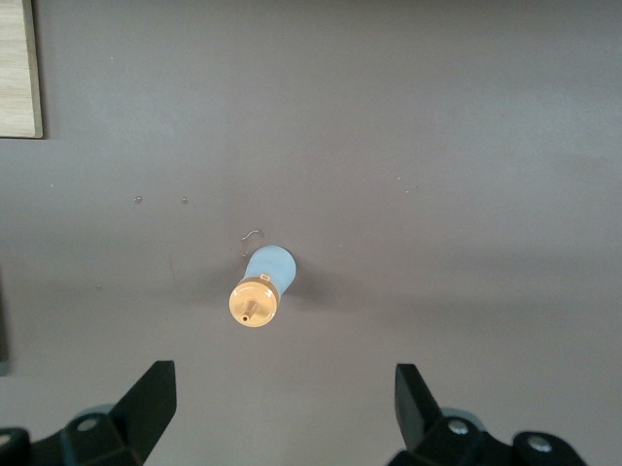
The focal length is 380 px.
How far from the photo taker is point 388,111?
52.5cm

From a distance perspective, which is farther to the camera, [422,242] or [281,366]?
[281,366]

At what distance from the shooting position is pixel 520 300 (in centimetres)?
56.7

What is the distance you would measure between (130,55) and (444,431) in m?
0.595

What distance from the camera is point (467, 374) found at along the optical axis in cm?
58.9

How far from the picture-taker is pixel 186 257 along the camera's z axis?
569 millimetres

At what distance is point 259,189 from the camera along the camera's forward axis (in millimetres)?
549

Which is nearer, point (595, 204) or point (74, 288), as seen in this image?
point (595, 204)

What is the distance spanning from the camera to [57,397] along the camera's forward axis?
61.6 centimetres

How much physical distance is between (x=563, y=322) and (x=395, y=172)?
350mm

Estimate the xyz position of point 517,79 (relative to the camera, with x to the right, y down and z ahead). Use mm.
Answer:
(281, -215, 514)

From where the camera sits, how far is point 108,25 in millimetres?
516

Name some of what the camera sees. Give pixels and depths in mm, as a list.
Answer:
- sauce bottle (260, 289): 409 mm

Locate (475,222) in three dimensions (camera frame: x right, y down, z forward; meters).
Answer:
(0.237, -0.017, 0.549)

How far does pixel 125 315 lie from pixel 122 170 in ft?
0.738

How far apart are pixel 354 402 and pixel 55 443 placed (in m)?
0.563

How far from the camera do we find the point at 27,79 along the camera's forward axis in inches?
20.25

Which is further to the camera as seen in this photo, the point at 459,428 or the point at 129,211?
the point at 129,211
